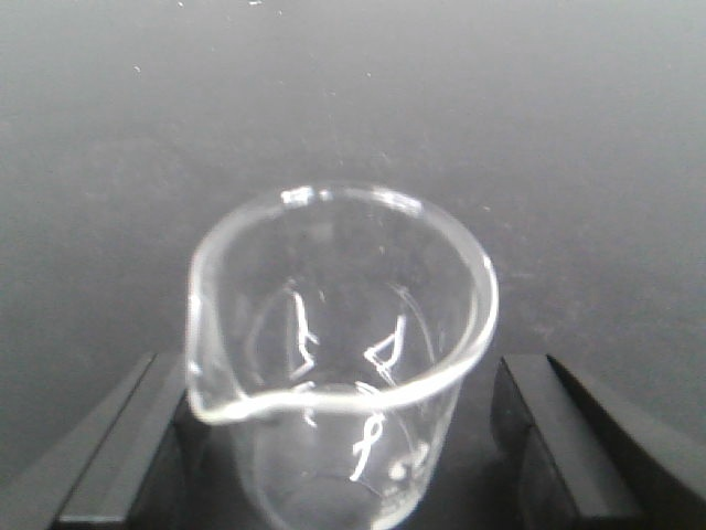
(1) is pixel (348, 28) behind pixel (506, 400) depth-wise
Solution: yes
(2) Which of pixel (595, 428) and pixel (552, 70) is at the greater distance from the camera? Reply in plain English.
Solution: From the camera's viewpoint, the farther of pixel (595, 428) and pixel (552, 70) is pixel (552, 70).
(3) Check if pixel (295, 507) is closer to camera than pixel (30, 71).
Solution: yes
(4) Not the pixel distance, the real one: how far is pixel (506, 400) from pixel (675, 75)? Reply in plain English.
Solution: The distance of pixel (506, 400) from pixel (675, 75) is about 263 millimeters.
